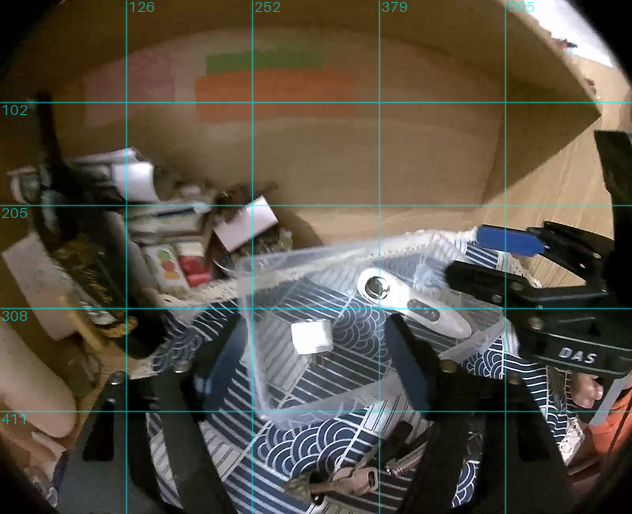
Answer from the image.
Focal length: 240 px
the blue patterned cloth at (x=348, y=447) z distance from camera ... 6 inches
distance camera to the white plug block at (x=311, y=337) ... 8 inches
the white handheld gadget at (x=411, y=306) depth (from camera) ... 10 inches
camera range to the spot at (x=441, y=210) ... 17 inches
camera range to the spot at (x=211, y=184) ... 12 inches
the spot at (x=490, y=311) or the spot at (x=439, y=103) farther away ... the spot at (x=439, y=103)
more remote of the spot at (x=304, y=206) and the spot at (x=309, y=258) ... the spot at (x=304, y=206)
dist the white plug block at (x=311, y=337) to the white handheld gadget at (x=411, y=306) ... 5 inches
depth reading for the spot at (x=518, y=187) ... 13 inches
